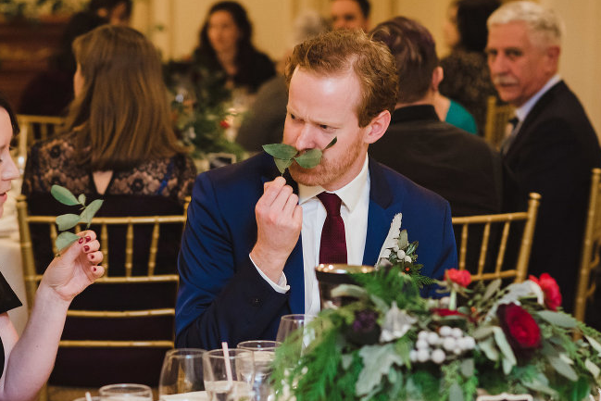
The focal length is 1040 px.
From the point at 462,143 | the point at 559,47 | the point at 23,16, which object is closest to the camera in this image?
the point at 462,143

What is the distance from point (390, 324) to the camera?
4.45 feet

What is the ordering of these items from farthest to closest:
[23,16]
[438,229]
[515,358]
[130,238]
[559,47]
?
[23,16], [559,47], [130,238], [438,229], [515,358]

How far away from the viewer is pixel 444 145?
128 inches

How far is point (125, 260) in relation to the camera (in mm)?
3095

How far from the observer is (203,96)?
15.8ft

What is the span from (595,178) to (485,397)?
218cm

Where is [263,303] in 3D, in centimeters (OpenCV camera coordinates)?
(-7, 20, 206)

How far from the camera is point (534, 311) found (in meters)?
1.45

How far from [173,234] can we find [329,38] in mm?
1148

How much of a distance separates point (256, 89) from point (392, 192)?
467 cm

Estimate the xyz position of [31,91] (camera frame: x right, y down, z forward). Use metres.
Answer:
(-1.39, -0.57, 5.43)

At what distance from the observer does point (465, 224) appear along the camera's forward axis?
9.19ft

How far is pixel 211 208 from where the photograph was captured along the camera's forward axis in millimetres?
2234

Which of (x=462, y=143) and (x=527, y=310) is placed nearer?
(x=527, y=310)

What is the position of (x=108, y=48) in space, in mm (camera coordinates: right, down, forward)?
(-622, -493, 3396)

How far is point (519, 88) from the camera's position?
13.9ft

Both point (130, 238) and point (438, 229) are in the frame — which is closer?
point (438, 229)

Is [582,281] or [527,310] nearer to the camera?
[527,310]

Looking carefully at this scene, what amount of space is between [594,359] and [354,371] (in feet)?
1.25

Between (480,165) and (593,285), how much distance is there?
0.71 metres

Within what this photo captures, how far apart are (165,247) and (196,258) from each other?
2.98ft

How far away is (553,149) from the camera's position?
149 inches
